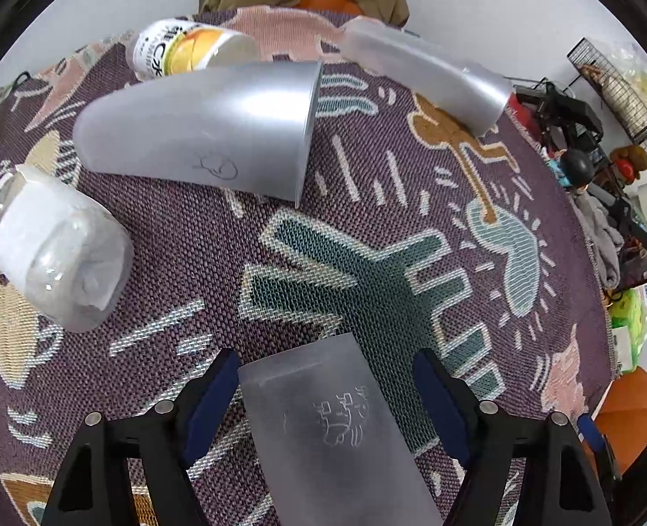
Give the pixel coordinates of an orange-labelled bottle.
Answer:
(185, 46)

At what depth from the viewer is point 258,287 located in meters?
0.146

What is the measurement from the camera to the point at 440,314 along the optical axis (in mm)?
170

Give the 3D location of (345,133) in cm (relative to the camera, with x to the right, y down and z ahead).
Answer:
(1.7, -10.6, 20.4)

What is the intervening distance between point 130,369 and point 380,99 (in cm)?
30.0

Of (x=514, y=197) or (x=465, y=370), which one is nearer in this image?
(x=465, y=370)

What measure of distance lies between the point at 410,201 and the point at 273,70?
0.135 meters

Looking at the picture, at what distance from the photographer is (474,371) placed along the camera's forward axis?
0.162 metres

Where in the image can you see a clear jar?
(52, 249)

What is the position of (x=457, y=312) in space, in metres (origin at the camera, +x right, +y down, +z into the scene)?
(0.095, 0.034, 0.174)

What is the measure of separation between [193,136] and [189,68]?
9.0 cm

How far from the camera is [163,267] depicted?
0.136 metres

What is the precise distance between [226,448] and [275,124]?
0.156 meters

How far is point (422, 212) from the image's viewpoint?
0.195 meters

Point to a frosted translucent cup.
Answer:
(335, 439)

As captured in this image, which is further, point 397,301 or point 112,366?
point 397,301

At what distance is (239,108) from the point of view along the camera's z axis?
3.92 inches

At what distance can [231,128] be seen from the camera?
0.104 m

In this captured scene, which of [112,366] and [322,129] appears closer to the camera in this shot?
[112,366]

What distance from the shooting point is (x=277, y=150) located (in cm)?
10.7
